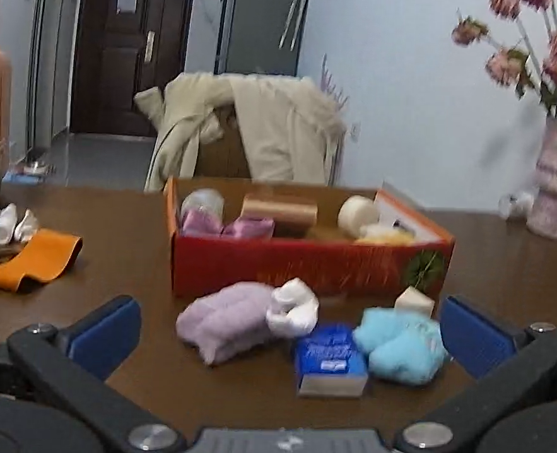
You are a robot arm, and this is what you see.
**Question:** Would the surface at (199, 208) be more than 20 inches from the camera in this shot? True or false?
**Answer:** true

**Question:** Determine whether the surface at (126, 125) is positioned farther from the camera than the surface at (100, 296). True or false?
**Answer:** true

**Question:** Depth check: which is nearer the camera, the surface at (53, 110) or the surface at (192, 287)?
**Answer:** the surface at (192, 287)

**Question:** The surface at (100, 296) is how far from the surface at (126, 125)?
**Answer:** about 177.4 inches

**Question:** how far apart the surface at (53, 110) and the surface at (192, 287)
**Answer:** about 166.4 inches

